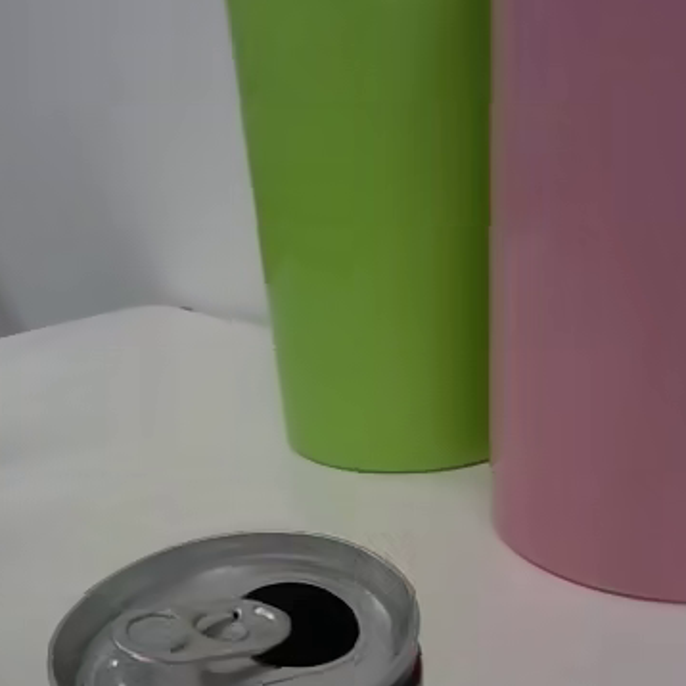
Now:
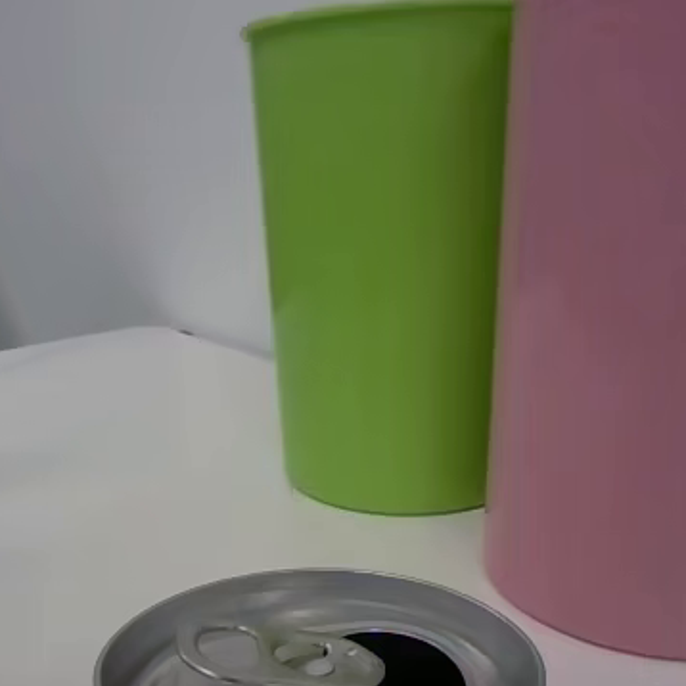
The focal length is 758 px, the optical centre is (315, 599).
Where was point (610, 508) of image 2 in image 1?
[609, 449]
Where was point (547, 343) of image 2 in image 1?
[536, 283]
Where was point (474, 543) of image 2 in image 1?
[479, 497]
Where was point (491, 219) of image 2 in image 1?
[479, 161]
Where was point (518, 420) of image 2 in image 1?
[512, 365]
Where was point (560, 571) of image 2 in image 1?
[563, 518]
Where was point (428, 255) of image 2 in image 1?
[416, 204]
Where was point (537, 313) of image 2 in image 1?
[525, 252]
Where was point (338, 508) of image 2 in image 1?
[342, 471]
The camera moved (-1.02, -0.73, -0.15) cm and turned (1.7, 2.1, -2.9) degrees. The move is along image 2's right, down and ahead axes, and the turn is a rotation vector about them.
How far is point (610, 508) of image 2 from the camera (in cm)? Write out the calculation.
Match in image 1: (609, 449)
Lens distortion: small
With the camera's turn undone = (609, 449) rotated by (-1.7, -2.1, 2.9) degrees = (583, 488)
Parallax in x = 583 - 610 = -27 px
Pixels from centre = 583 - 315 = 268 px
Depth = (focal length × move right - pixels from centre × move ahead) / parallax = (758 × (-1.02) - 268 × (-0.15)) / (-27) = (-773.16 - (-40.2)) / (-27) = -732.96 / (-27) = 27.1 cm
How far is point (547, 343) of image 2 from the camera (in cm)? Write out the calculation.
Match in image 1: (536, 283)
Lens distortion: small
With the camera's turn undone = (536, 283) rotated by (-1.7, -2.1, 2.9) degrees = (519, 323)
Parallax in x = 519 - 547 = -28 px
Pixels from centre = 519 - 315 = 204 px
Depth = (focal length × move right - pixels from centre × move ahead) / parallax = (758 × (-1.02) - 204 × (-0.15)) / (-28) = (-773.16 - (-30.6)) / (-28) = -742.56 / (-28) = 26.5 cm
